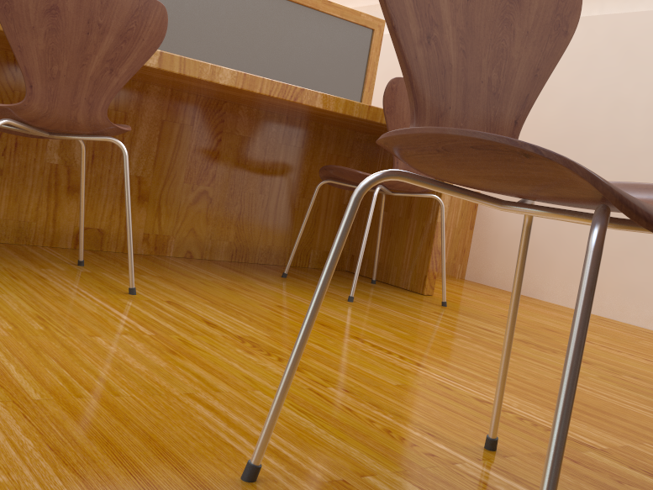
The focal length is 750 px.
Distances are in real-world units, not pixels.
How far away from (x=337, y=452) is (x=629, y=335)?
188 cm

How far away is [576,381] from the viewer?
22.2 inches

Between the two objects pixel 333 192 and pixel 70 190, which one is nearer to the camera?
pixel 70 190

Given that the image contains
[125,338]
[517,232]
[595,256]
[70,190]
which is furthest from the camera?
[517,232]

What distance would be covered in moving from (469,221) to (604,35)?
0.98 metres

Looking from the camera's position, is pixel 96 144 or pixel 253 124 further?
pixel 253 124

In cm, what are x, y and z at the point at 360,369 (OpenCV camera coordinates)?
(6, 23, 142)

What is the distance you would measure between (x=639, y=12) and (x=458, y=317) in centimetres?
155

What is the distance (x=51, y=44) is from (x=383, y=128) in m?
1.28

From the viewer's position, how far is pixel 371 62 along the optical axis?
2978mm

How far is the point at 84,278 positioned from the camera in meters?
1.86

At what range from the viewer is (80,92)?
5.37 ft

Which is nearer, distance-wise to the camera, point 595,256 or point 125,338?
point 595,256

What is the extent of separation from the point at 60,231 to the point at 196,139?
55 cm

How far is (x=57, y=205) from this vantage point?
7.49 feet

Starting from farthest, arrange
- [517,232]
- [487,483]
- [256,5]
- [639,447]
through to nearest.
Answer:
1. [517,232]
2. [256,5]
3. [639,447]
4. [487,483]

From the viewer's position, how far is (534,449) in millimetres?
1114

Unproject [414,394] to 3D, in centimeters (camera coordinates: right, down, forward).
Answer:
(15, 26, 130)

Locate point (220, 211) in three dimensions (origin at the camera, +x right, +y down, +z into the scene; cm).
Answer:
(-38, -12, 263)

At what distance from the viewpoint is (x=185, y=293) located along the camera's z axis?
189 cm

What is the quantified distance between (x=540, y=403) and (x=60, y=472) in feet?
3.05

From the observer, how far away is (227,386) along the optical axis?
116cm

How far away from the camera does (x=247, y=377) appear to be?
48.3 inches
